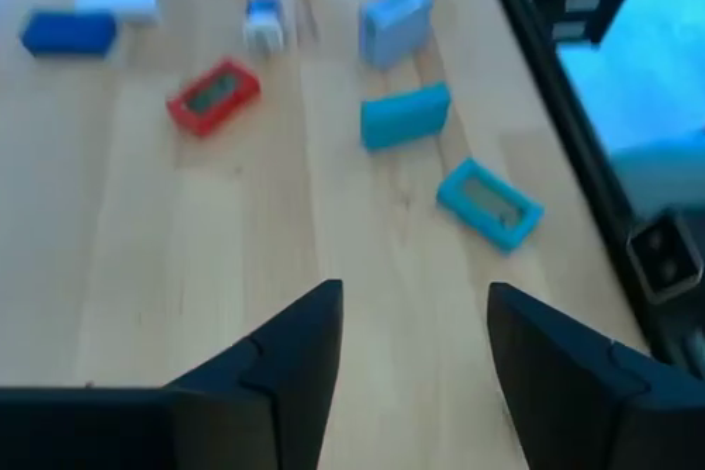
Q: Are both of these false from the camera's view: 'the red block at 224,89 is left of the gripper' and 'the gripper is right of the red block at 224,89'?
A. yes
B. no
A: B. no
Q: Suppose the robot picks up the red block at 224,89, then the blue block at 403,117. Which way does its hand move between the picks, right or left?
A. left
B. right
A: B. right
